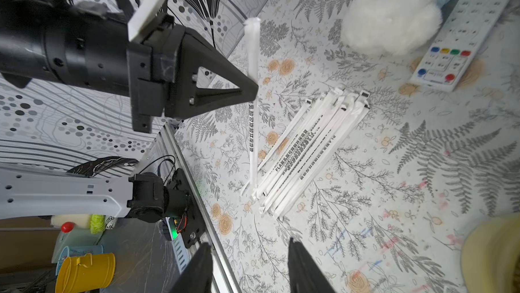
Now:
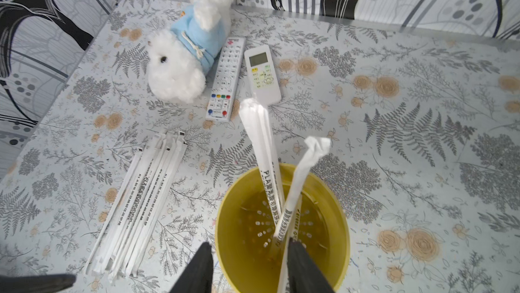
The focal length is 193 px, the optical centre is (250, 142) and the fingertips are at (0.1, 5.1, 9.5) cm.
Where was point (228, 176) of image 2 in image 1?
[426, 167]
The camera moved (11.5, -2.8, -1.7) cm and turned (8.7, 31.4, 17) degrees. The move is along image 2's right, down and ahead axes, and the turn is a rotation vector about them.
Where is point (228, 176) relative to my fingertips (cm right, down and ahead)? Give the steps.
Match in image 1: (426, 167)
Lens distortion: small
Corrected for the turn = (426, 167) rotated by (-8.7, -31.4, -17) degrees = (293, 161)
Shift in x = 293 - 228 = 65 px
Pixels from centre = 293 - 250 = 43 px
Depth = (focal length * move right - pixels from centre * move ahead) / shift = (193 * 11.5 - 43 * (-1.7)) / 65 = (2219.5 - (-73.1)) / 65 = 2292.6 / 65 = 35.3 cm
Right of the camera ~ -4.1 cm
Down from the camera ~ 5.8 cm
From the fingertips = (right, down, depth) - fingertips = (-4.1, 5.8, 35.3) - (0.1, 5.1, 9.5) = (-4.2, 0.7, 25.8) cm
Between the fingers? no
